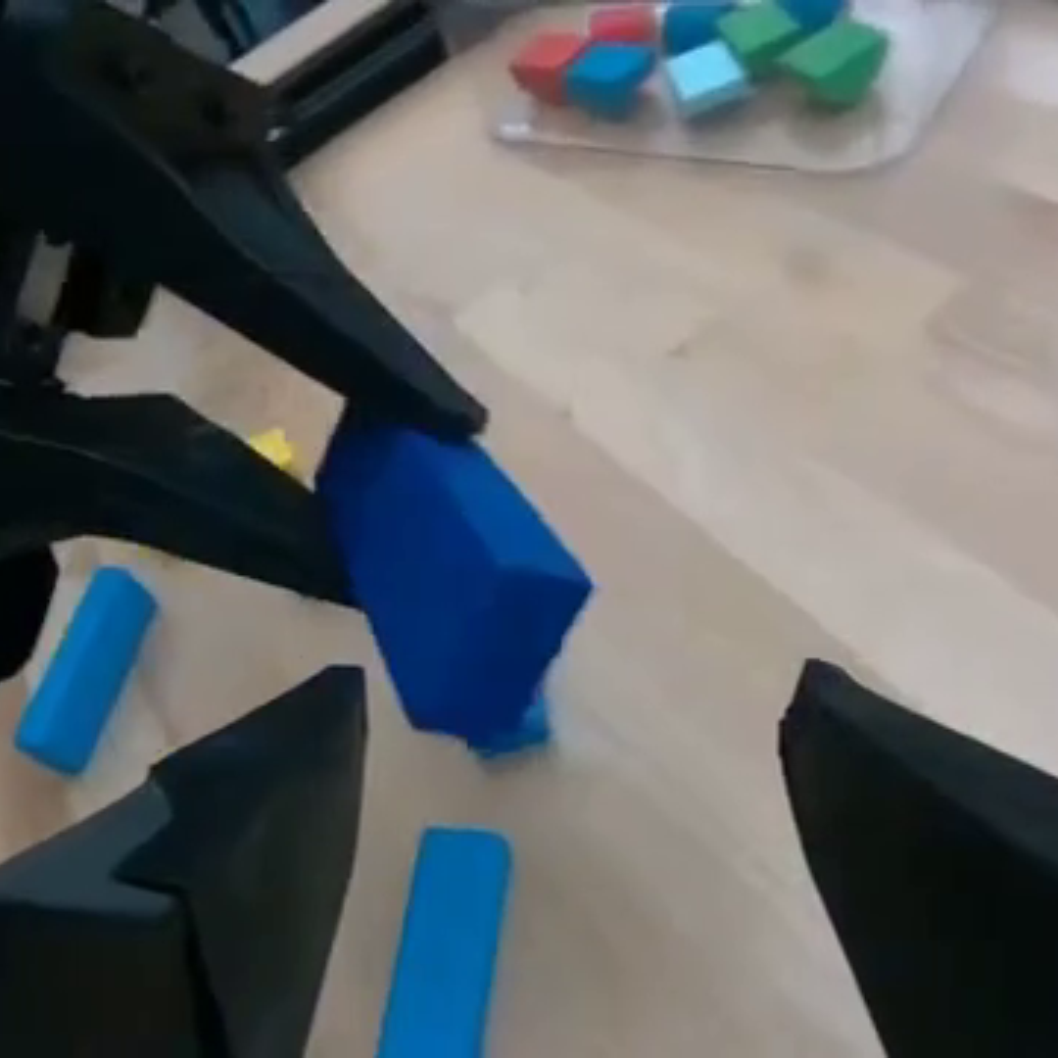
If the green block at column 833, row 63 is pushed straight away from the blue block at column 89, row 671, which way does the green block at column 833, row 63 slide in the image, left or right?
right

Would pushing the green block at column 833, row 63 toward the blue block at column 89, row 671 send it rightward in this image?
no

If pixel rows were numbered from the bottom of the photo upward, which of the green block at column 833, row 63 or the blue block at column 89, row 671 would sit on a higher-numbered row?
the green block

